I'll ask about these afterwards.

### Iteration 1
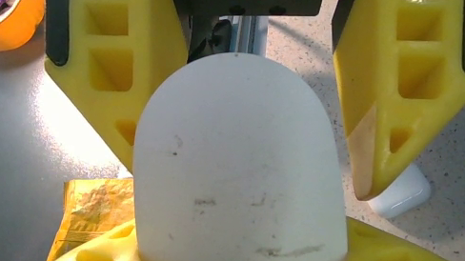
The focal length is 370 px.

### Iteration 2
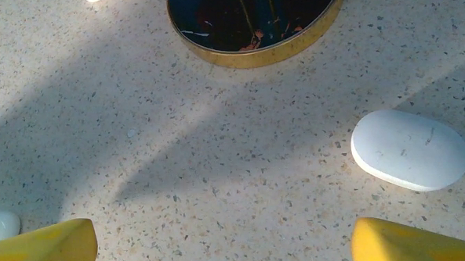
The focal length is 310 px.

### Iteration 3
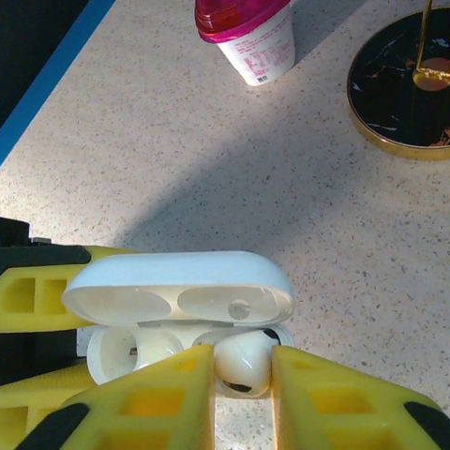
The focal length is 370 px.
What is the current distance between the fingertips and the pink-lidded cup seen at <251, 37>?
0.331 m
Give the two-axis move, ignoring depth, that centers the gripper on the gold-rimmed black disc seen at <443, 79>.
Right by 0.182 m; up by 0.048 m
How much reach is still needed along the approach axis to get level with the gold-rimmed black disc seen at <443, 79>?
0.285 m
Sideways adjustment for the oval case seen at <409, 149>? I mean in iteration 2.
Right by 0.106 m
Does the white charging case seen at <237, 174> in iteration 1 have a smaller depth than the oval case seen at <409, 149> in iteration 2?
Yes
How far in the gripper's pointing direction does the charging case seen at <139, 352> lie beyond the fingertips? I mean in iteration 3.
0.010 m
